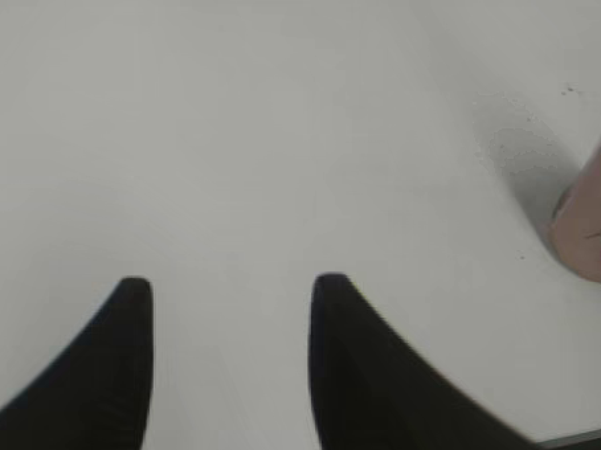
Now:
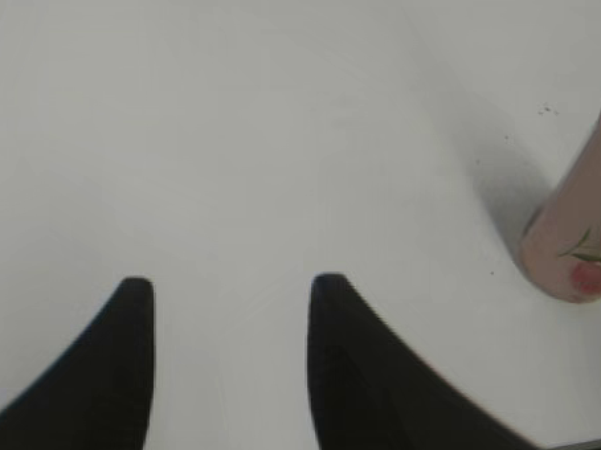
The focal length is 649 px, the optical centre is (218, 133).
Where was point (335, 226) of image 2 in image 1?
[359, 218]
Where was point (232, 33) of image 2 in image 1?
[245, 30]
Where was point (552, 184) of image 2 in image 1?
[580, 165]
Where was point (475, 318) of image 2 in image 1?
[507, 304]
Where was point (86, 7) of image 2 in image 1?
[99, 11]
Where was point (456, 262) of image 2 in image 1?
[484, 249]
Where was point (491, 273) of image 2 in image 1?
[521, 258]
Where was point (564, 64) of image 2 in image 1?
[585, 42]
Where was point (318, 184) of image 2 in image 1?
[340, 176]
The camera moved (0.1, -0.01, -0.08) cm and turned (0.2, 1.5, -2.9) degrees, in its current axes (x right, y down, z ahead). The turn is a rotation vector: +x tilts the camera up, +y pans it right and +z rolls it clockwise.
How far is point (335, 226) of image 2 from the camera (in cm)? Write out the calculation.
Match in image 1: (359, 218)
Lens distortion: small
Corrected for the turn = (359, 218) rotated by (-0.2, -1.5, 2.9) degrees = (337, 226)
Shift in x = 337 − 335 = 2 px, too small to triangulate
Depth ≈ 45.8 cm
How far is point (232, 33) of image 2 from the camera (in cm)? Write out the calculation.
Match in image 1: (245, 30)
Lens distortion: small
Corrected for the turn = (245, 30) rotated by (-0.2, -1.5, 2.9) degrees = (233, 33)
Shift in x = 233 − 232 = 1 px, too small to triangulate
Depth ≈ 61.5 cm
